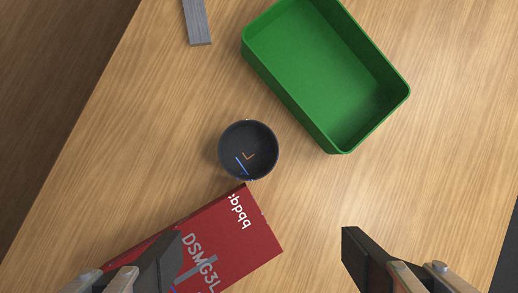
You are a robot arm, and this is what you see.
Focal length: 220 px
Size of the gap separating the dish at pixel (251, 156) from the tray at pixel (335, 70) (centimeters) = 3.5
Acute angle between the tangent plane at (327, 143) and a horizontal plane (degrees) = 89
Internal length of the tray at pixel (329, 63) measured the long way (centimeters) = 16.0
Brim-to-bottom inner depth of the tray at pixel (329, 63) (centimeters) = 3.0
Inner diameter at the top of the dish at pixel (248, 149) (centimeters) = 5.9
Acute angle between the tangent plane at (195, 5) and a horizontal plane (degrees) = 0
